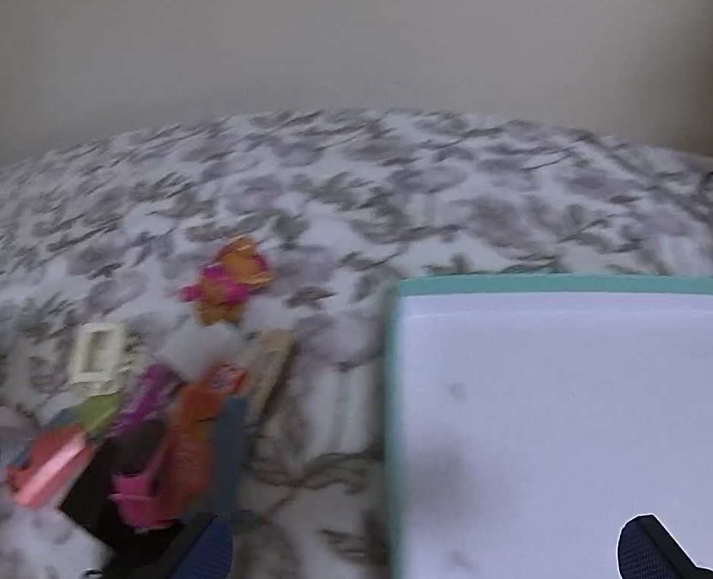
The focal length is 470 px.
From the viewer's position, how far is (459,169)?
42.5cm

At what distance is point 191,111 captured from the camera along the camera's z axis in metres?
0.613

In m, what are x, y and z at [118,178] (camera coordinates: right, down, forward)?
(-0.303, -0.152, 0.529)

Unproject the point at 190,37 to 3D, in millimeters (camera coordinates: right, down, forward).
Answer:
(-236, -356, 551)

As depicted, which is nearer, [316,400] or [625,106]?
[316,400]

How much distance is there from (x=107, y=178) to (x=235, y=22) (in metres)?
0.254

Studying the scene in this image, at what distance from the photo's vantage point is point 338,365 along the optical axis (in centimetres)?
28.1

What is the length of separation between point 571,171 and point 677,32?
255 mm

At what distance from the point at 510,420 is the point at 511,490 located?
42 millimetres

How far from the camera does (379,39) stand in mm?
510

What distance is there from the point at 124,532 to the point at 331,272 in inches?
8.70

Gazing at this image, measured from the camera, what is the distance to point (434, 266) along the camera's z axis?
33.2 centimetres

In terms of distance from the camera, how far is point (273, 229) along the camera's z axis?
0.384 metres

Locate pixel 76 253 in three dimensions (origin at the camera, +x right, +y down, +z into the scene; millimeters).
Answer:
(-283, -49, 412)

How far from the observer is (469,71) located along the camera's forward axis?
19.99 inches

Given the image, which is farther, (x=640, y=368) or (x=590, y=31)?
(x=590, y=31)

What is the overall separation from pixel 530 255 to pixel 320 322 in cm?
16.1

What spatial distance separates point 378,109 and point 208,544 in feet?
1.762

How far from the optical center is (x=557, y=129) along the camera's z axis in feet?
1.584

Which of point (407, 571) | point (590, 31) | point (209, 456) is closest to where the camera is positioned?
point (407, 571)

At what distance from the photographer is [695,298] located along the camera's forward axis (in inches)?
10.61

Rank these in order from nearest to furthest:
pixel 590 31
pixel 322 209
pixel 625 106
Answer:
pixel 322 209 < pixel 590 31 < pixel 625 106

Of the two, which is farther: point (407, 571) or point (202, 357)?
point (202, 357)
